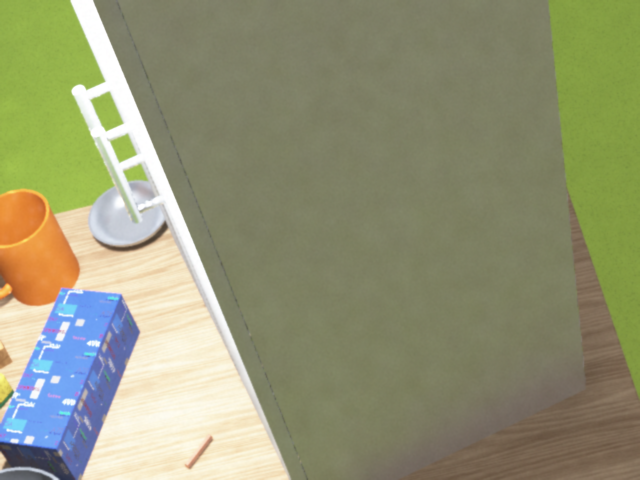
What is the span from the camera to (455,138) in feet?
3.65

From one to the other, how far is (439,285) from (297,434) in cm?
19.6

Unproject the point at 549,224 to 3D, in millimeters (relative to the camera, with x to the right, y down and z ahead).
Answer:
(198, -13, 1232)

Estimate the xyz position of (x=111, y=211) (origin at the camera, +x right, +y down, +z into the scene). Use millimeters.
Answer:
(-251, -34, 1717)

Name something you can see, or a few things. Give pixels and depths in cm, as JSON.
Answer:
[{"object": "box", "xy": [69, 383], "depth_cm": 147.9}]

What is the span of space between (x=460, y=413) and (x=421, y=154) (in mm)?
362

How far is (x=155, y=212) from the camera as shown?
1.71 meters

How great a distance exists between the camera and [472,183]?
1.16 m

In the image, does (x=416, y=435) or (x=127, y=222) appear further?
(x=127, y=222)

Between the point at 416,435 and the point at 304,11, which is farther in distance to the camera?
the point at 416,435

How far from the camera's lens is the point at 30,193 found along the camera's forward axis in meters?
1.62

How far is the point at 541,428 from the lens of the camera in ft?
4.66

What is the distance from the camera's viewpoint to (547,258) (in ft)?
4.15

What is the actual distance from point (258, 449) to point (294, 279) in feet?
1.22

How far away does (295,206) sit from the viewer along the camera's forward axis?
109.2cm

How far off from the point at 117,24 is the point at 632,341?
1447 mm

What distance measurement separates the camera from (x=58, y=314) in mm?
1543
